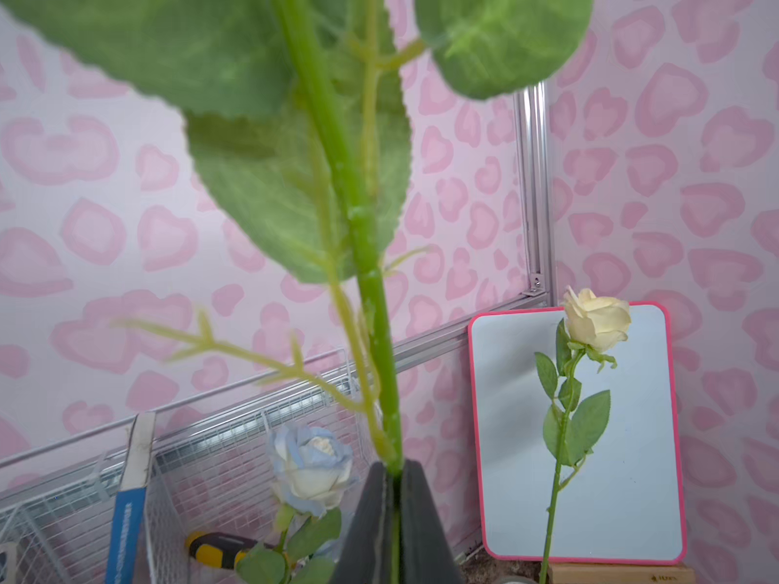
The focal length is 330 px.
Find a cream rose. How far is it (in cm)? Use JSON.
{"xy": [597, 316], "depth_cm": 32.2}
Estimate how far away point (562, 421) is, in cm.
33.6
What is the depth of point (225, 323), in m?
0.39
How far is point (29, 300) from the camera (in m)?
0.30
